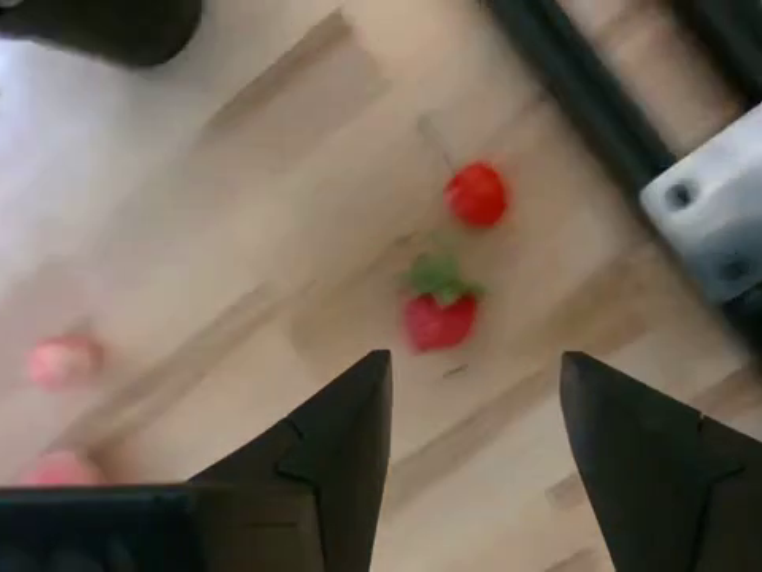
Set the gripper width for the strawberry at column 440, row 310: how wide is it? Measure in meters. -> 0.027 m
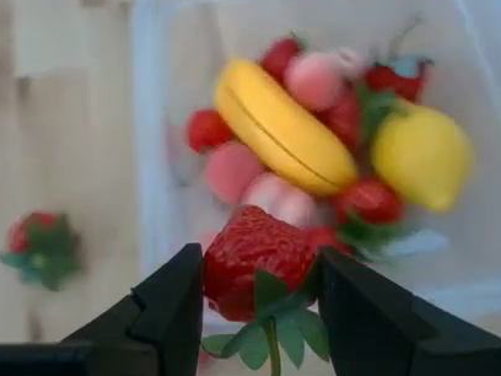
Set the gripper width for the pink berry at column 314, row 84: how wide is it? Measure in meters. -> 0.026 m
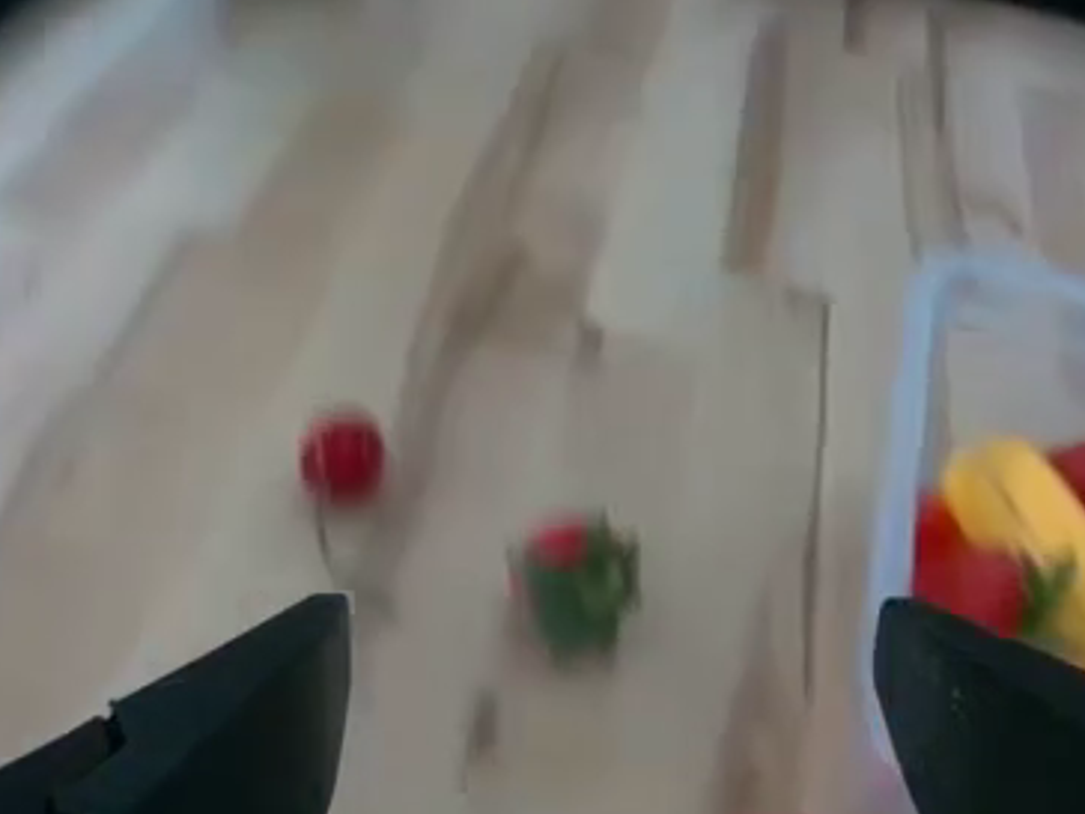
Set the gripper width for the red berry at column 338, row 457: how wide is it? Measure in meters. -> 0.023 m
